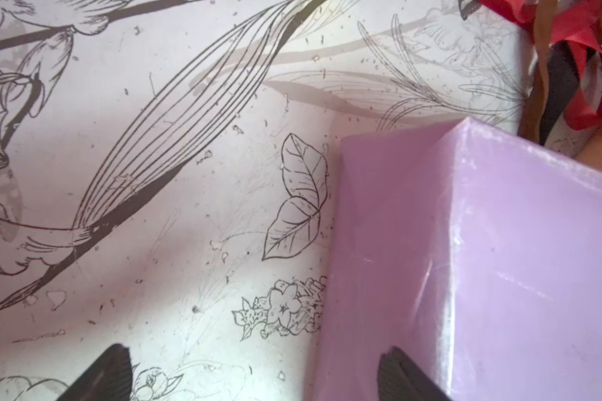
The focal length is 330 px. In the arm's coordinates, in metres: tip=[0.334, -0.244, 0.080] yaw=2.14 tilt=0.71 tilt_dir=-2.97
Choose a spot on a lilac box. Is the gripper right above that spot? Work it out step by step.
Lilac box: at (500, 254)
Where the gripper would land: (212, 315)
Error right in the picture ≈ 0.088 m
Error up in the picture ≈ 0.028 m
Picture right, in the arm's axes = (cos(yaw), sin(yaw)) = (cos(2.14), sin(2.14)) = (-0.539, 0.842)
Picture up, in the arm's axes = (-sin(yaw), cos(yaw)) = (-0.842, -0.539)
Move = error right × picture right + error up × picture up = 0.088 × (-0.539, 0.842) + 0.028 × (-0.842, -0.539) = (-0.071, 0.059) m
New position = tip + move = (0.334, -0.244) + (-0.071, 0.059) = (0.263, -0.185) m
Distance to move = √((-0.071)² + 0.059²) = 0.092 m
Lined up (within 0.02 m)? 0.092 ≥ 0.02, so no
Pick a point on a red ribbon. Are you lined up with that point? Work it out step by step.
Red ribbon: at (520, 13)
Where the gripper would land: (212, 315)
Error right in the picture ≈ 0.232 m
Error up in the picture ≈ 0.192 m
Picture right, in the arm's axes = (cos(yaw), sin(yaw)) = (cos(2.14), sin(2.14)) = (-0.539, 0.842)
Picture up, in the arm's axes = (-sin(yaw), cos(yaw)) = (-0.842, -0.539)
Move = error right × picture right + error up × picture up = 0.232 × (-0.539, 0.842) + 0.192 × (-0.842, -0.539) = (-0.287, 0.092) m
New position = tip + move = (0.334, -0.244) + (-0.287, 0.092) = (0.047, -0.152) m
Distance to move = √((-0.287)² + 0.092²) = 0.301 m
Lined up (within 0.02 m)? 0.301 ≥ 0.02, so no
